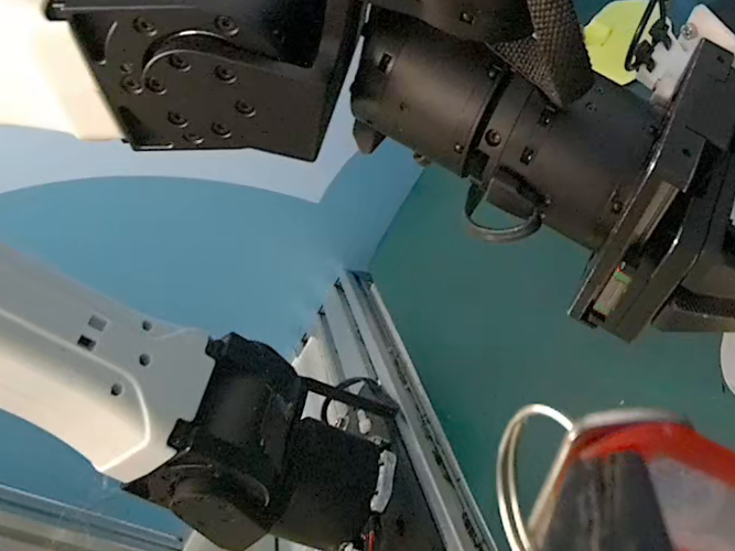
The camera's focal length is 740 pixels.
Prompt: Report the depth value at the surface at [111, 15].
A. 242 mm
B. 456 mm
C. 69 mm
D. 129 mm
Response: A

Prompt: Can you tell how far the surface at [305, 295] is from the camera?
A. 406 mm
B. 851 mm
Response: B

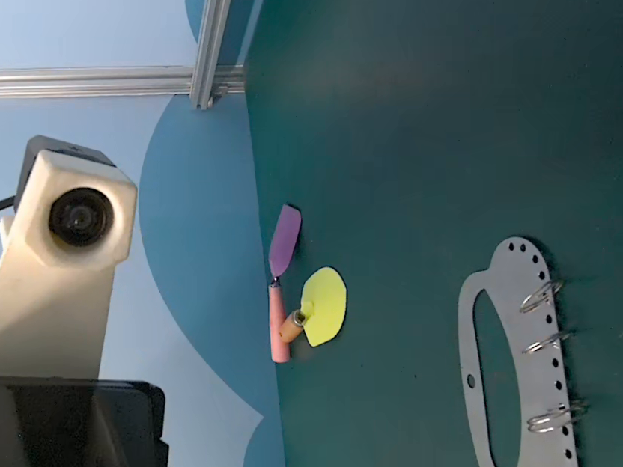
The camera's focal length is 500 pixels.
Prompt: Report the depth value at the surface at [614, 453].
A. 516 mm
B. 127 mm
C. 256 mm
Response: C

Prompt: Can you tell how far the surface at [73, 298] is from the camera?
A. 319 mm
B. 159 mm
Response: B

